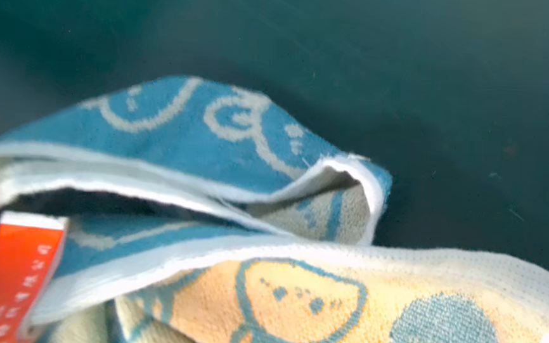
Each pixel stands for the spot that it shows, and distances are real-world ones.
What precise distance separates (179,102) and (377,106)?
82mm

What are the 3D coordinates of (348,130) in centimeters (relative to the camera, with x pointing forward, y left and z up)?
(18.4, -3.3, 1.7)

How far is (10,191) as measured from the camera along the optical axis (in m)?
0.16

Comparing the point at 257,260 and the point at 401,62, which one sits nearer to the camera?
the point at 257,260

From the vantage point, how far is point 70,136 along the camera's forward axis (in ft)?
0.61

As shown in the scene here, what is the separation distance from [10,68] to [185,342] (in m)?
0.18

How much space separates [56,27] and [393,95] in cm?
18.6

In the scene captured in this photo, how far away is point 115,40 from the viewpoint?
0.791 ft

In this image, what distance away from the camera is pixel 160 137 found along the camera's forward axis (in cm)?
18.4

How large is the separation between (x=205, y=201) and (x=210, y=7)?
0.334 ft

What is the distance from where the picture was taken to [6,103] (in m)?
0.27

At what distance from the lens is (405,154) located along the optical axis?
172mm

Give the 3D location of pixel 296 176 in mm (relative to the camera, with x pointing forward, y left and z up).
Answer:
(166, -10, -1)

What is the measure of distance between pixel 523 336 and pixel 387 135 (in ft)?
0.29

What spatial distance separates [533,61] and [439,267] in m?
0.09

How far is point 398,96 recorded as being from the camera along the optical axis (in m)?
0.17

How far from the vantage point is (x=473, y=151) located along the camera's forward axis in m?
0.16

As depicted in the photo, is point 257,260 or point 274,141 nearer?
point 257,260

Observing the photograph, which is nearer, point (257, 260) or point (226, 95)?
point (257, 260)

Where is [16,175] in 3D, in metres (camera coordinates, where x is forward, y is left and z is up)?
(0.157, 0.076, 0.000)

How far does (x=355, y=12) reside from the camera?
7.38 inches
